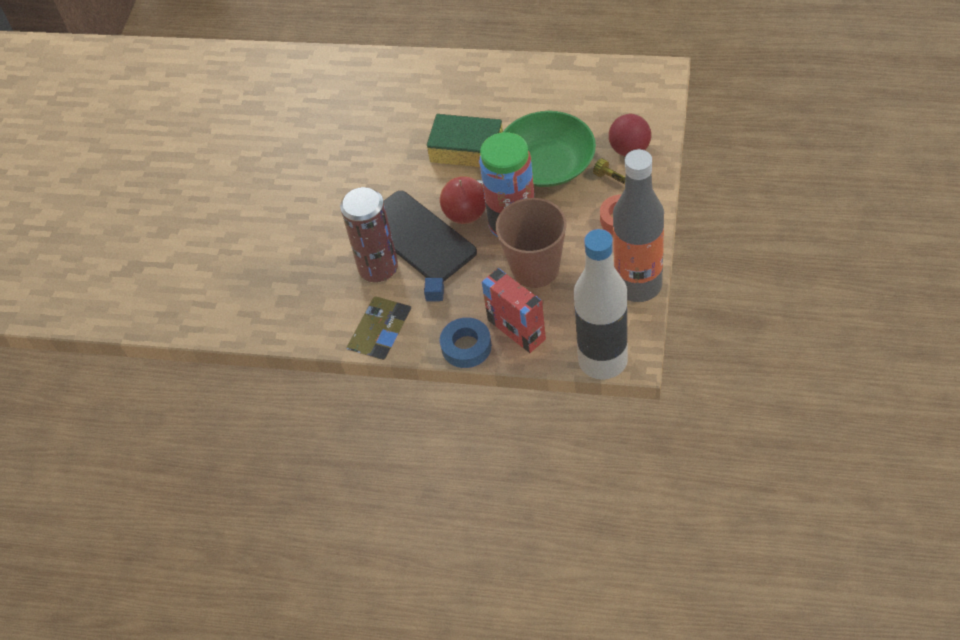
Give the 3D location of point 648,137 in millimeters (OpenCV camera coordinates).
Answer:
(223, -242, 1771)

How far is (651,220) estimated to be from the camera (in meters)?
1.546

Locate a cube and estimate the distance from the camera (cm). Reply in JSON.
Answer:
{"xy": [434, 289], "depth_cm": 167.9}

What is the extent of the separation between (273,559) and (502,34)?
1463 mm

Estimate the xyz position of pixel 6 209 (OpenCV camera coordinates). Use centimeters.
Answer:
(-65.9, -15.4, 185.8)

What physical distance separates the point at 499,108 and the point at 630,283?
0.384 meters

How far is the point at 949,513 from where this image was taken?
2458 millimetres

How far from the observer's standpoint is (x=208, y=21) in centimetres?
343.7

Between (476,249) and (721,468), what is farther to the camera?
(721,468)

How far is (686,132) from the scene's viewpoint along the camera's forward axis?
120.45 inches

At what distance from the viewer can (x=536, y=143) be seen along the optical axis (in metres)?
1.828

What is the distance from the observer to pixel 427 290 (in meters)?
1.679

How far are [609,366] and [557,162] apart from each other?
1.154 feet

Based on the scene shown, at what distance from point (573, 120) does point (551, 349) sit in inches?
14.01

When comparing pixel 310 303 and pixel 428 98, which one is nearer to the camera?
pixel 310 303

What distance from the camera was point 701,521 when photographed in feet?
8.191

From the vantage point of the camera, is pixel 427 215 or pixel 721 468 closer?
pixel 427 215

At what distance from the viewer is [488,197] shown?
168.1 centimetres
